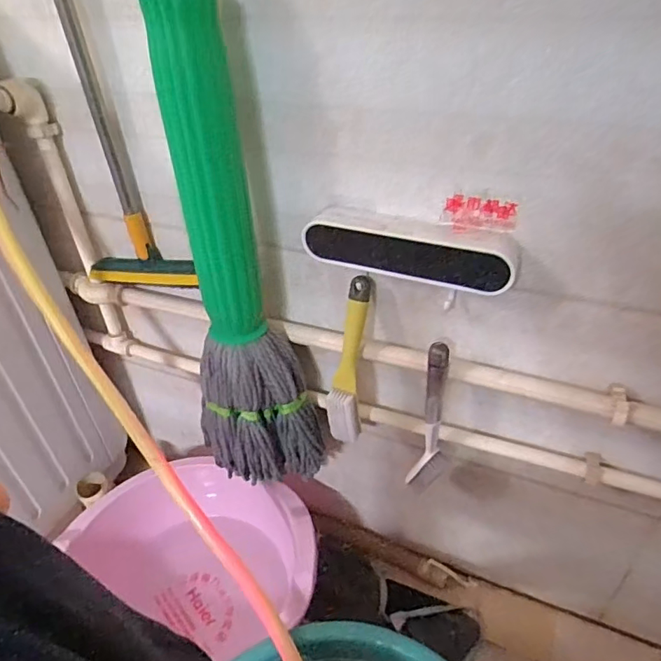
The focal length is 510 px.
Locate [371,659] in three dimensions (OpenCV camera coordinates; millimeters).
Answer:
(52, 414, 640)

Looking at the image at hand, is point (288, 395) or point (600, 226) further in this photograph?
point (288, 395)

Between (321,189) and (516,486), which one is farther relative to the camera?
(516,486)

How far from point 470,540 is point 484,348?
0.41 meters

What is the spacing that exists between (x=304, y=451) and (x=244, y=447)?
0.284ft

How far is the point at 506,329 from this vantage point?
0.58 m

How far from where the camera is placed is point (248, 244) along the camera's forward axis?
22.53 inches

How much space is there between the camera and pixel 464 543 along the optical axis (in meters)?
0.86

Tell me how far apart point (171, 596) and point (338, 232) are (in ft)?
2.31

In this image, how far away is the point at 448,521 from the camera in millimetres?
844

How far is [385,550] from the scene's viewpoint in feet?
2.97

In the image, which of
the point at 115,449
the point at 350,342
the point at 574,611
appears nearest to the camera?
the point at 350,342

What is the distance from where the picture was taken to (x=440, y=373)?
58.8 centimetres

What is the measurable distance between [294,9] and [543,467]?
23.32 inches

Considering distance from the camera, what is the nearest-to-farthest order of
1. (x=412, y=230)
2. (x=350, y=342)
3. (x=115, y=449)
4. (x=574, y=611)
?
(x=412, y=230)
(x=350, y=342)
(x=574, y=611)
(x=115, y=449)

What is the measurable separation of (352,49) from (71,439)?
2.486 ft

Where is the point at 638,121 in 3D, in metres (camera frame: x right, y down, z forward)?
(0.251, -0.170, 0.413)

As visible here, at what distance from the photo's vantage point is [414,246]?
20.86 inches

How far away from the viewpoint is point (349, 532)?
0.92 metres

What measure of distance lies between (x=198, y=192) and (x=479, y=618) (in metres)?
0.78

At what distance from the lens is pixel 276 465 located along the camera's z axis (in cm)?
72.2

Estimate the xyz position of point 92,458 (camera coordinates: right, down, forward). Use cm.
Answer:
(-42.8, 23.1, 91.2)

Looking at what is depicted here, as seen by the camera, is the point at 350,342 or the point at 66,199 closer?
the point at 350,342
